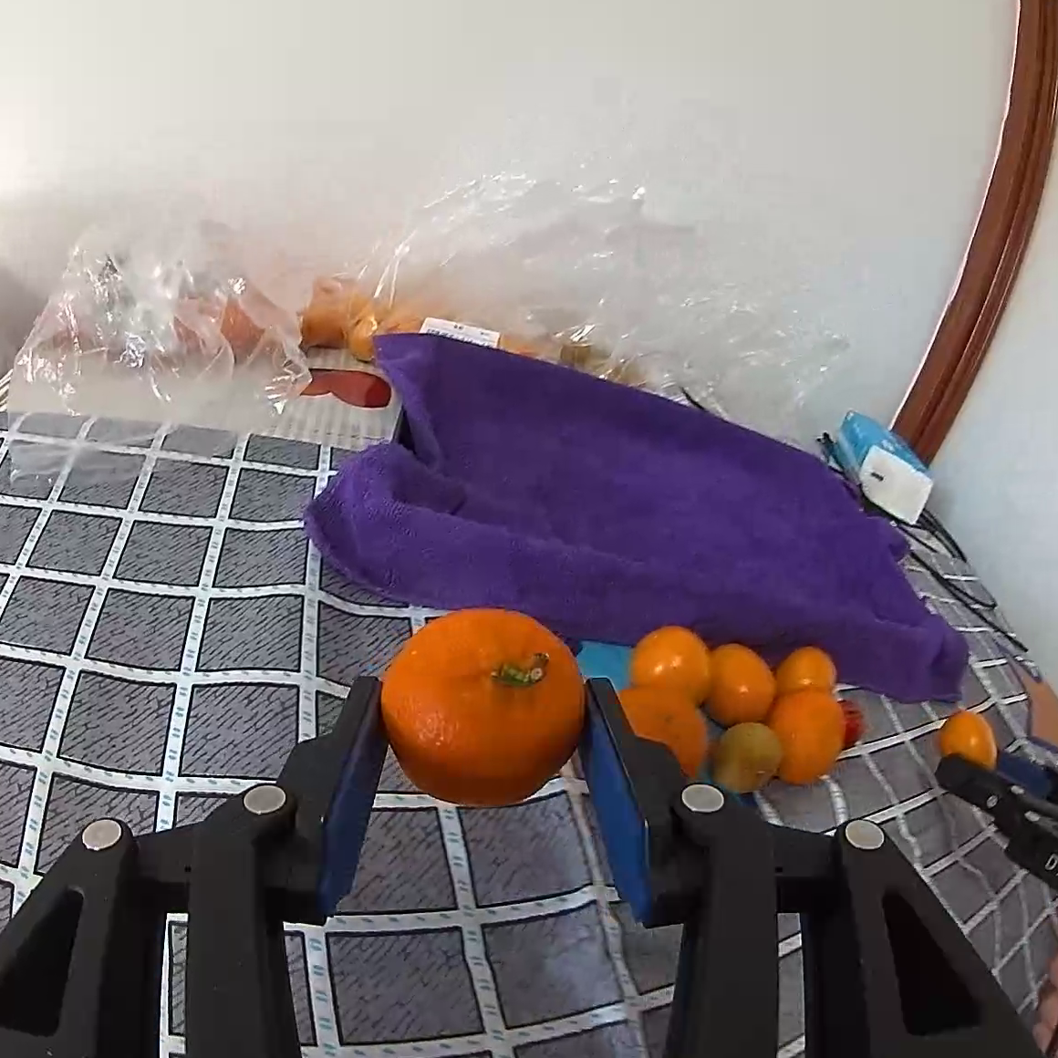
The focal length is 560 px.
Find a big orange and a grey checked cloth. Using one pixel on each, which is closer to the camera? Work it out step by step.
Big orange: pixel (482, 708), depth ≈ 9.8 cm
Grey checked cloth: pixel (6, 663), depth ≈ 13.9 cm
Comparison: 9.8 < 13.9
Closer: big orange
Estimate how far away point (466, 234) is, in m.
0.387
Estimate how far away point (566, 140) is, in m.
0.382
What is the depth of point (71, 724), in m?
0.135
